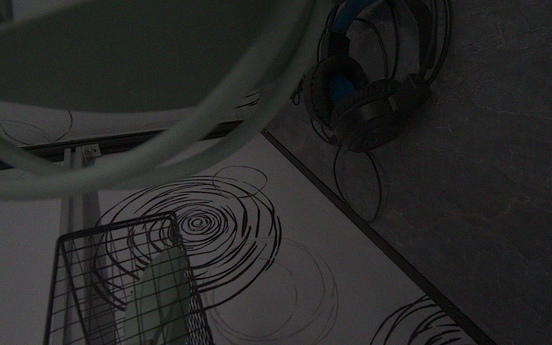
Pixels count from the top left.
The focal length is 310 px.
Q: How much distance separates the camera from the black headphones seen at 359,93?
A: ~0.348 m
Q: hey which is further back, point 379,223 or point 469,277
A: Point 379,223
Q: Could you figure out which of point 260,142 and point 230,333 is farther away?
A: Point 260,142
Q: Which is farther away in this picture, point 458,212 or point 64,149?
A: Point 64,149
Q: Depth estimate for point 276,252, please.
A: ~0.529 m
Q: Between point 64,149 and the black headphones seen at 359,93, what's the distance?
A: ~0.666 m
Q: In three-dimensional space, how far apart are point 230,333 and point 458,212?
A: ~0.323 m
